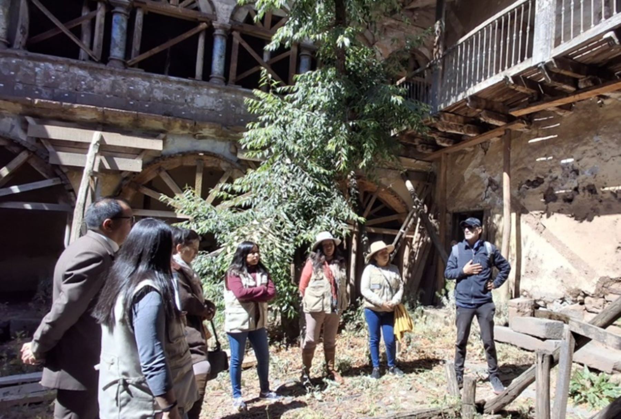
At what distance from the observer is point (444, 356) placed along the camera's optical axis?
5641 mm

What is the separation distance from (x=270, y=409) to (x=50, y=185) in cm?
549

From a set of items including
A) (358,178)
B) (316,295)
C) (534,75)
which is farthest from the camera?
(358,178)

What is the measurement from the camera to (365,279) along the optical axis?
15.7ft

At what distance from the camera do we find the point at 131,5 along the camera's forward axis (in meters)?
7.98

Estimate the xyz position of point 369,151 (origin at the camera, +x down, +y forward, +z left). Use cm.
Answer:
(-85, 603, -86)

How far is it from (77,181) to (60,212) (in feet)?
11.4

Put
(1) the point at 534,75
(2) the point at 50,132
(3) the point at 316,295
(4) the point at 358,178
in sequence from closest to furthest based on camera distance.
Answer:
(3) the point at 316,295
(1) the point at 534,75
(2) the point at 50,132
(4) the point at 358,178

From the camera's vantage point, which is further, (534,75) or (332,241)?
(534,75)

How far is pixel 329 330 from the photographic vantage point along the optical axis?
452 centimetres

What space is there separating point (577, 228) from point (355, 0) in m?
4.72

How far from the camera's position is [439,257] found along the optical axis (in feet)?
27.9

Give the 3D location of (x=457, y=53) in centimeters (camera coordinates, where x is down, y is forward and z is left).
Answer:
(-271, 715, -257)

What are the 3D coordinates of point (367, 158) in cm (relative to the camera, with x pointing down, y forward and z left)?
(-76, 609, -85)

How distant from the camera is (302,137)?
6.25 metres

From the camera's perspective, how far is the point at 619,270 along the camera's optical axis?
5449 mm

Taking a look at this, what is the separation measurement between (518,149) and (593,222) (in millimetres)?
1818

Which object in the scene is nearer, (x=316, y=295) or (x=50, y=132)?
(x=316, y=295)

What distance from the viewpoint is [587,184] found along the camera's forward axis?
5.99 m

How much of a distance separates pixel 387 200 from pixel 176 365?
7.47 meters

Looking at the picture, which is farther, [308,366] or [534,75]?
[534,75]

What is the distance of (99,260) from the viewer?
2.31 metres

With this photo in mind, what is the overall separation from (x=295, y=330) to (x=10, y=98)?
5.88m
